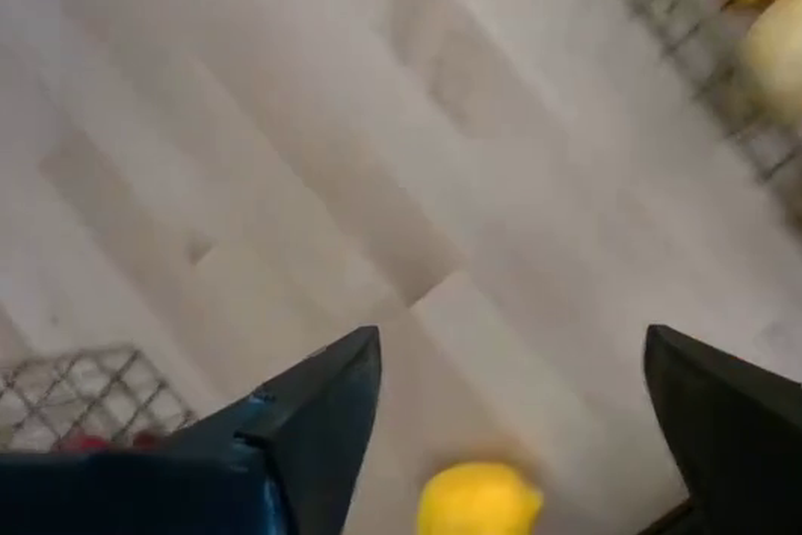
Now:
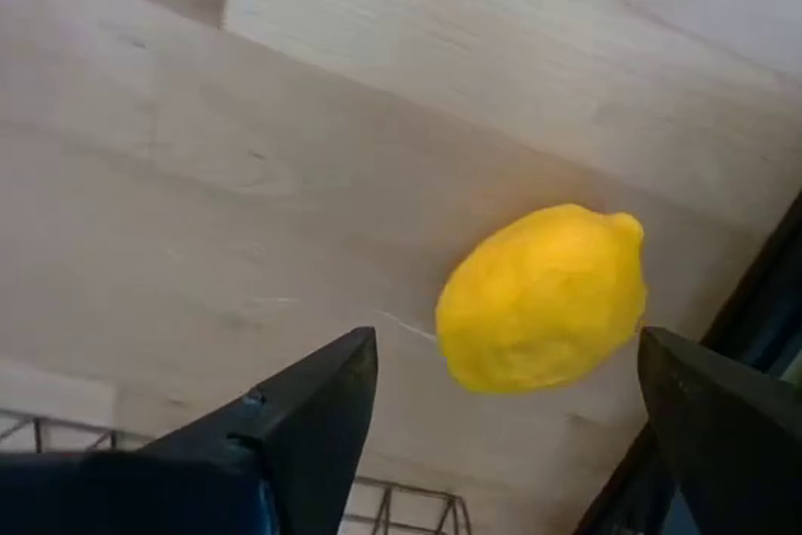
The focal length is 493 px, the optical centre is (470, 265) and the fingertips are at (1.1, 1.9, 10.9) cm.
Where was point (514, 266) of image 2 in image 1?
[465, 502]
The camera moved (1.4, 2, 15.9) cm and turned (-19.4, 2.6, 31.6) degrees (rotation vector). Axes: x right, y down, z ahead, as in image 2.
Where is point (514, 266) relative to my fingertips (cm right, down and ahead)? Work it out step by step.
In image 1: (465, 502)
Lens distortion: small, but the point shifts too little to triangulate reliably
Depth by eye ≈ 13.0 cm
Right of the camera = (x − centre x) × depth ÷ focal length = (514 − 470) × 13.0 ÷ 493 = 1.2 cm
Down from the camera = (y − centre y) × depth ÷ focal length = (266 − 265) × 13.0 ÷ 493 = 0.0 cm
Offset = (right, down, depth) − fingertips = (1.2, 0.0, 13.0) − (1.1, 1.9, 10.9) = (0.1, -1.9, 2.1) cm
Would the fingertips close on that exact spot? no
